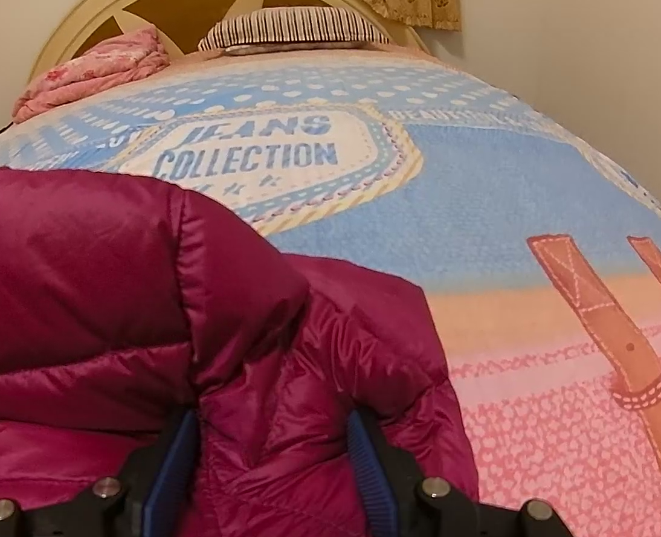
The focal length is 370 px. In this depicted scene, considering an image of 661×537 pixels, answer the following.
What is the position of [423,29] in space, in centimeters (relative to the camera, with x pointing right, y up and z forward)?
(47.3, 111.6, 142.3)

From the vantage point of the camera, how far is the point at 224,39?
109.6 cm

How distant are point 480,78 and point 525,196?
167.5 cm

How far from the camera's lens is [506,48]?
145.3 centimetres

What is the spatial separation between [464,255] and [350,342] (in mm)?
129

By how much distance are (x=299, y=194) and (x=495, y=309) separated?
0.526 feet

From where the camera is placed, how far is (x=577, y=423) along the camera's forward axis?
127mm

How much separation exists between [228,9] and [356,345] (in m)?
1.659

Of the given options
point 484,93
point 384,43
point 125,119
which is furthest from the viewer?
point 384,43

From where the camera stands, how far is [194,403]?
10.3cm

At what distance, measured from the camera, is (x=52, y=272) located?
0.268 ft

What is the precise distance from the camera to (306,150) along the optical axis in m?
0.340

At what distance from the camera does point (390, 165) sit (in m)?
0.316

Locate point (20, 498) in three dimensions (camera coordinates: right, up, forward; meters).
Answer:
(-0.085, -0.062, 0.061)

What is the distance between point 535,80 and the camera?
153.0 cm

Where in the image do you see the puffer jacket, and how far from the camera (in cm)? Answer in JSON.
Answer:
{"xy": [136, 299], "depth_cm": 9.2}

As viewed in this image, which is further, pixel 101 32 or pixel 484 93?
pixel 101 32
